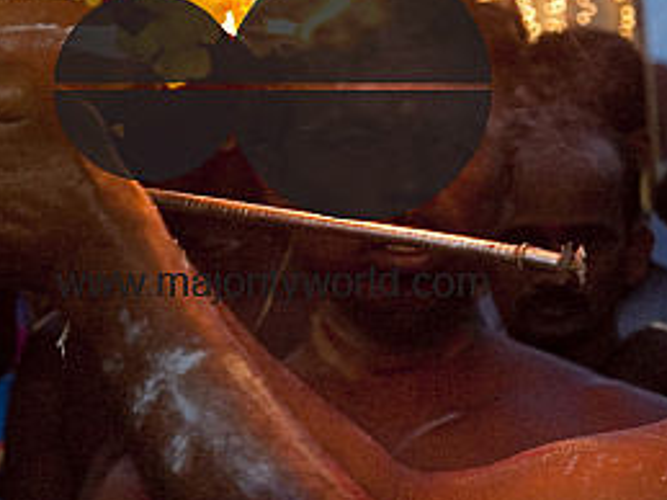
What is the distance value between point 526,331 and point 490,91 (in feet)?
2.73

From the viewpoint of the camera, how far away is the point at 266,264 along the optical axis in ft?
13.5

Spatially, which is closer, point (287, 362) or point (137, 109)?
point (137, 109)

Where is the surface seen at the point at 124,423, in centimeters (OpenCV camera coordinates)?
(-26, 21, 197)

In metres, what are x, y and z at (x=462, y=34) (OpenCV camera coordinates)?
(0.34, -0.56, 4.11)

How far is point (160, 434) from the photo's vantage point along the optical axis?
1.93 m

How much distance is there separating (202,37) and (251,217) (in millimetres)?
341

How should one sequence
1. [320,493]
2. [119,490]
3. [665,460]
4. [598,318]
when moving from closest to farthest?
[320,493] → [665,460] → [119,490] → [598,318]

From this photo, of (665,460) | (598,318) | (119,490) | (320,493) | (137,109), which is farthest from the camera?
(598,318)

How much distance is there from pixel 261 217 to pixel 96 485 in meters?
1.54

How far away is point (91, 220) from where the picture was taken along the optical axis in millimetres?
2039

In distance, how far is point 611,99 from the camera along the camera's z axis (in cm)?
531

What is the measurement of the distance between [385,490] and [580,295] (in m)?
1.97

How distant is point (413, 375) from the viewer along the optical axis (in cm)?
367

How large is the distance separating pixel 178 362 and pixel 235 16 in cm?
85

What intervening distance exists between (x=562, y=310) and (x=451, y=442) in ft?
4.30

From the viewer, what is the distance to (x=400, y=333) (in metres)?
3.67

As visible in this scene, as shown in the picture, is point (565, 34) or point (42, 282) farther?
point (565, 34)

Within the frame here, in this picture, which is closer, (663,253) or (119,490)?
(119,490)

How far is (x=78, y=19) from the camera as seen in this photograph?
93.0 inches

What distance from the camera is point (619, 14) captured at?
56.2 feet

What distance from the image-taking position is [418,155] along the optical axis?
3.77m

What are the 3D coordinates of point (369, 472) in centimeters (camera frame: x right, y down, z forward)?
(6, 39, 286)
